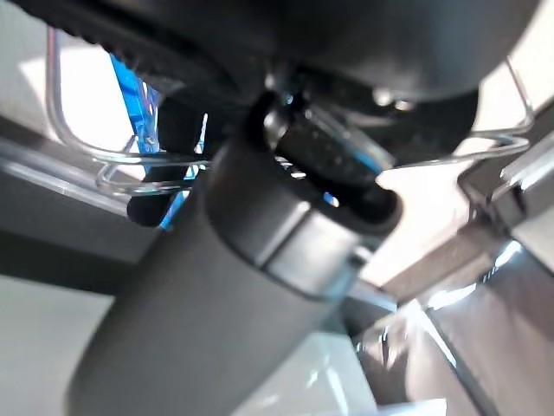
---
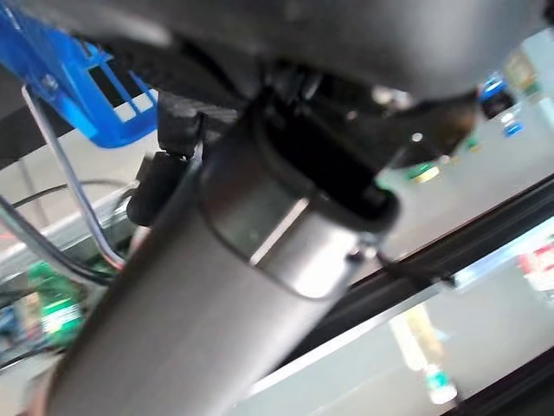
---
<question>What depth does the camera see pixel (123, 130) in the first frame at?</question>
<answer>Roughly 520 millimeters.</answer>
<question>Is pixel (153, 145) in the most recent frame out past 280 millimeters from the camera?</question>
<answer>Yes.</answer>
